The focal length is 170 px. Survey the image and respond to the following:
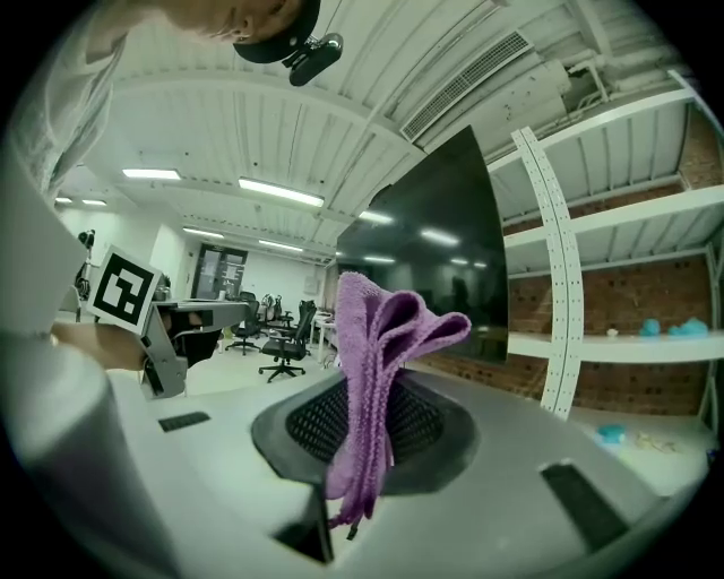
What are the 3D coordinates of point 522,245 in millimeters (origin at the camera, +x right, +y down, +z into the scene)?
(629, -160, 546)

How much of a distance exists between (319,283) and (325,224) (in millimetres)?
2056

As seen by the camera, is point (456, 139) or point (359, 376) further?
point (456, 139)

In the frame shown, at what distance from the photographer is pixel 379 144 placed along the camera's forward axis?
5.208 ft

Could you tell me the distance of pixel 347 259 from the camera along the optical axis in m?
1.175

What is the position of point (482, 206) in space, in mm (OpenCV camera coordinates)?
(302, -207, 376)

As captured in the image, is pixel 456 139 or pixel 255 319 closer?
pixel 456 139

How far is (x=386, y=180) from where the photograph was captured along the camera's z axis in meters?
2.172

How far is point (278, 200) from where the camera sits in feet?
8.376

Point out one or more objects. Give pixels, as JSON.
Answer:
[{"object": "purple cloth", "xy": [375, 338]}]

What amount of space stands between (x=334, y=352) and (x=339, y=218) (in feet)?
9.773

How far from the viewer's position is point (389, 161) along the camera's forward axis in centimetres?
182.4

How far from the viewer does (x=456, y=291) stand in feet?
1.438

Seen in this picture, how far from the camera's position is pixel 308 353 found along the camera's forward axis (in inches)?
130.95

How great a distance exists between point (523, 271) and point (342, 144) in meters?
2.152

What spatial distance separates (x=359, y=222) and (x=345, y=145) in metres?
1.348

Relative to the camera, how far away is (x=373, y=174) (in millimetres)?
2094

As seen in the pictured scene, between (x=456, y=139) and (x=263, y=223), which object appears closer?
(x=456, y=139)
